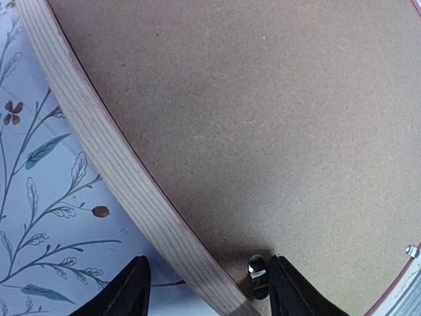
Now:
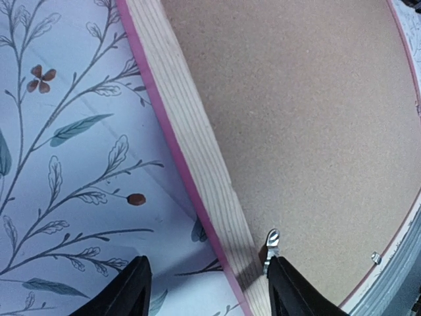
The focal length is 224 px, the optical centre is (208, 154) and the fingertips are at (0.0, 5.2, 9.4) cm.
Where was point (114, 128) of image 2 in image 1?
[73, 146]
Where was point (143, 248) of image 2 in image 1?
[114, 259]
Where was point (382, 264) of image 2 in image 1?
[419, 258]
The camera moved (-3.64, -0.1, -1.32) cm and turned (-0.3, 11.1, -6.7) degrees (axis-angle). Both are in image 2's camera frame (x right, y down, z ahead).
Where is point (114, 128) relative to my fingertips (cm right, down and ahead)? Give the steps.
Same point in image 1: (73, 146)
Lens distortion: too large to triangulate
Estimated depth ≈ 8.9 cm
Right of the camera ≈ -4.0 cm
Down from the camera ≈ -1.1 cm
Offset = (right, down, depth) - fingertips = (-4.0, -1.1, 8.9) - (0.0, 5.2, 9.4) = (-4.0, -6.3, -0.5) cm
If I closed now, would that point be between the fingertips? no
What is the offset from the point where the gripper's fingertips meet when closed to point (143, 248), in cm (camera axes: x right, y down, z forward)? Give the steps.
Same point in image 1: (114, 259)
Lens distortion: too large to triangulate
Estimated depth ≈ 9.5 cm
Right of the camera ≈ -3.0 cm
Down from the camera ≈ 4.3 cm
Offset = (right, down, depth) - fingertips = (-3.0, 4.3, 9.5) - (0.0, 5.2, 9.4) = (-3.0, -0.9, 0.1) cm
If I closed now, would that point be between the fingertips? maybe
